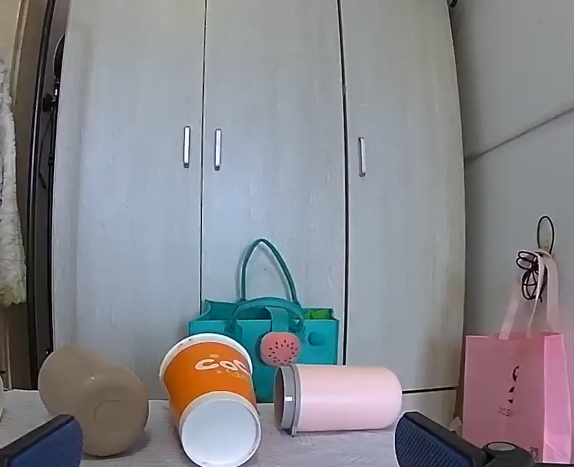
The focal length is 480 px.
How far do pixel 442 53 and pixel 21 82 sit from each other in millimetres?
1160

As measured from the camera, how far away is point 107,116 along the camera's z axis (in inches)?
42.21

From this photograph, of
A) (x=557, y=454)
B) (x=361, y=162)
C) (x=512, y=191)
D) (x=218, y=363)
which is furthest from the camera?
(x=361, y=162)

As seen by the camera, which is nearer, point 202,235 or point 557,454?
point 557,454

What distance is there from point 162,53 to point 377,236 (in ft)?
2.260

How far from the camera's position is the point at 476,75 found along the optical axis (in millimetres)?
1240

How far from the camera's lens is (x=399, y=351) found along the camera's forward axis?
3.921 ft

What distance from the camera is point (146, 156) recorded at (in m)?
1.087

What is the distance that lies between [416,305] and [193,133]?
0.694m

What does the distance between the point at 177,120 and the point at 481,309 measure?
890mm

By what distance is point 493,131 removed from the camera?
1170mm

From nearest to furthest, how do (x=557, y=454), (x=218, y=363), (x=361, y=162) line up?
(x=218, y=363), (x=557, y=454), (x=361, y=162)

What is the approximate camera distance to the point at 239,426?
0.327 metres

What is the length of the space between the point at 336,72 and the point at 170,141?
45.4 centimetres

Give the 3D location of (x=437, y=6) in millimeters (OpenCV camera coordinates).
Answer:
(453, -680, 1290)

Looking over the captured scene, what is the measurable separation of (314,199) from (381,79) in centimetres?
38.3

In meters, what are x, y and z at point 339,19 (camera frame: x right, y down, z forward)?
(0.150, -0.574, 1.215)

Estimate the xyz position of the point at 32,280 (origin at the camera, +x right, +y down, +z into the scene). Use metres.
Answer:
(-0.612, 0.100, 1.061)

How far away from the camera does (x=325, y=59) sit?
1.199 meters

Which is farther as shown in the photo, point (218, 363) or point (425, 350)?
point (425, 350)

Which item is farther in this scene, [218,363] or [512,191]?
[512,191]

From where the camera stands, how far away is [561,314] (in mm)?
860

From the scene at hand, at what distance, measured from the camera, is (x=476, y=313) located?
1214mm
